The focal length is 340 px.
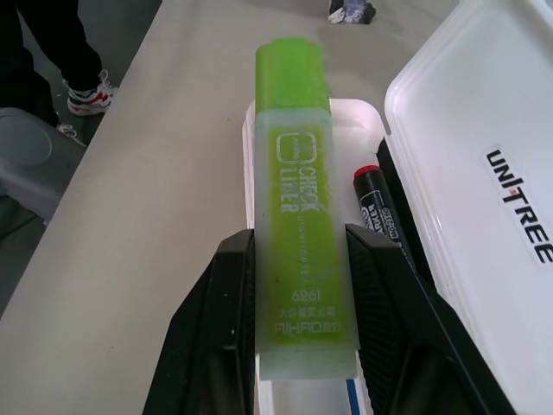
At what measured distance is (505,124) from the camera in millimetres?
144

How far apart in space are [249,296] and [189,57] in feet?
0.76

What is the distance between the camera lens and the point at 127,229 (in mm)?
176

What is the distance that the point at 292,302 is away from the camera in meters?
0.08

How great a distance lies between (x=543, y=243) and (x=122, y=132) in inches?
8.70

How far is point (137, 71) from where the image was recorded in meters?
0.24

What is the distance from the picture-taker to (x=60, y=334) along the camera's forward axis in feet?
0.48

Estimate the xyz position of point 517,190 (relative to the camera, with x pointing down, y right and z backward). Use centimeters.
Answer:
(-0.7, 9.9, -13.5)

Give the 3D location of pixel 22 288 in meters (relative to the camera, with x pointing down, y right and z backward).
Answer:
(0.037, -0.115, -0.154)

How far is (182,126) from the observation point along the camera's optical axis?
0.711ft

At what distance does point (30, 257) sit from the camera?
0.17 meters

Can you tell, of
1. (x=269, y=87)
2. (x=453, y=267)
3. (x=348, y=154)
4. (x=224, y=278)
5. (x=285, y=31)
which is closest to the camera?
(x=224, y=278)

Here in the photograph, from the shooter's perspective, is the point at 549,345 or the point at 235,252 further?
the point at 549,345

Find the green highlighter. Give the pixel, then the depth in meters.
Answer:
(297, 233), 0.089 meters

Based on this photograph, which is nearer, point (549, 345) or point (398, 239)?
point (549, 345)

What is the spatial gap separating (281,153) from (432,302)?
0.06 metres

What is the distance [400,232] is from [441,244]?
2.0 centimetres

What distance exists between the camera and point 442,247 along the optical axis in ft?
0.54
